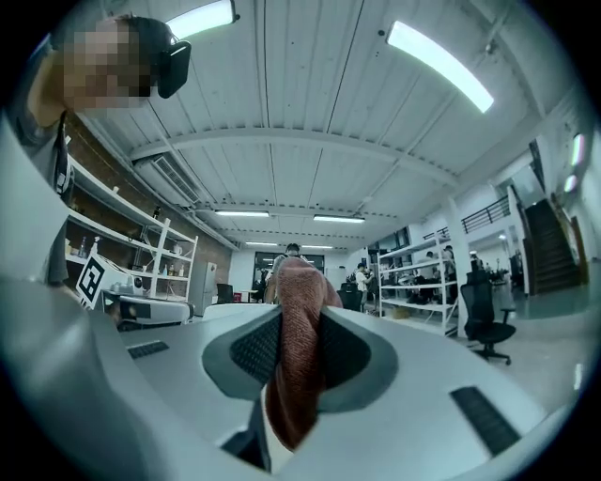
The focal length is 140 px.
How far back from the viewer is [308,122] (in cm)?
142.6

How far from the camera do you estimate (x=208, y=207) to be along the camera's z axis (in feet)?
10.42

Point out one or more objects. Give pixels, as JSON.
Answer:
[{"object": "cloth", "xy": [299, 348]}]

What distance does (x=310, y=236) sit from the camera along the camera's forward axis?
203.50 inches

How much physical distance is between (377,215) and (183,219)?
5.38 m

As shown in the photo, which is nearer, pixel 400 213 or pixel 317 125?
pixel 317 125

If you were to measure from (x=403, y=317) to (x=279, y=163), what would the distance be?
4200 millimetres

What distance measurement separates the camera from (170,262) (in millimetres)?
2638

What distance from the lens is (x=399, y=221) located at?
3.47 metres

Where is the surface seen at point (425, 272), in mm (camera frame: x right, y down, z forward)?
(2928, 839, 2687)

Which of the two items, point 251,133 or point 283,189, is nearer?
point 251,133

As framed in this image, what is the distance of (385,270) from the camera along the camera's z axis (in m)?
3.51

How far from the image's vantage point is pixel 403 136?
140.2 centimetres

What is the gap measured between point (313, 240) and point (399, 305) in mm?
3385

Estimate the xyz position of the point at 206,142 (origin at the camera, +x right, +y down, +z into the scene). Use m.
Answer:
(-1.262, -1.251, 1.446)

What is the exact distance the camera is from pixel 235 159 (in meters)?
2.01

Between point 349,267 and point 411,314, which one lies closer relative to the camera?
point 411,314

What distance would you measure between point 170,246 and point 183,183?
1611 millimetres
